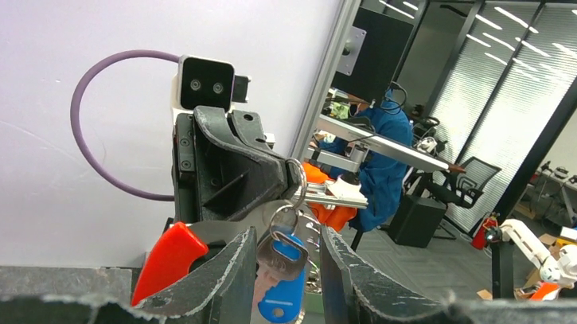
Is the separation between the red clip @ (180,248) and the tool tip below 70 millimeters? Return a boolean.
true
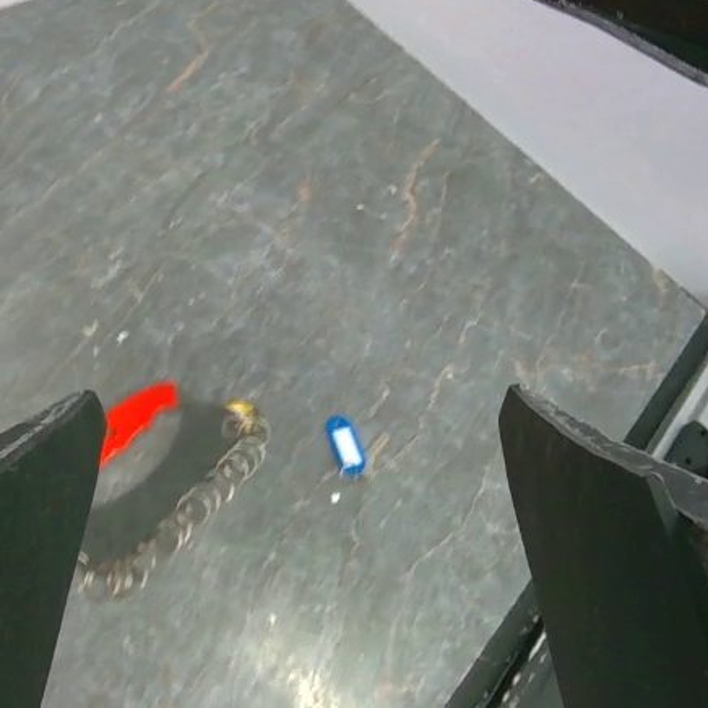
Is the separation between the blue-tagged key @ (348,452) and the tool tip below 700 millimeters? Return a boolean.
true
